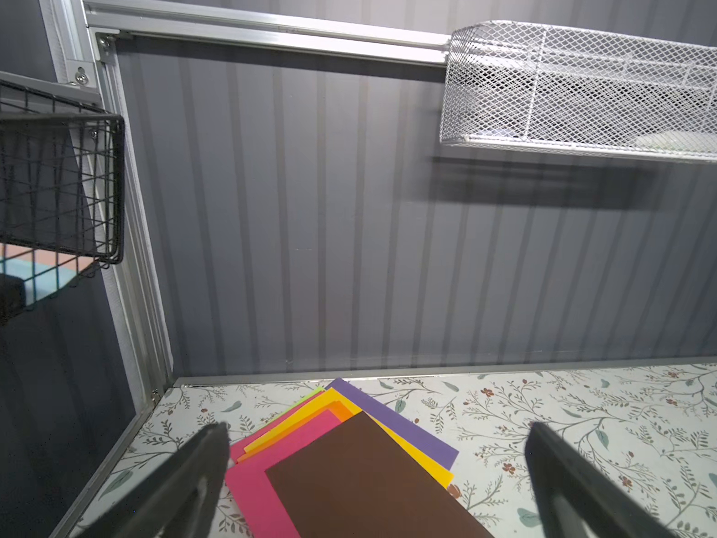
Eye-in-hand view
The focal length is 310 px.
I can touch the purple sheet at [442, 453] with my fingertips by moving 89 mm right, 294 mm down and 187 mm forward.
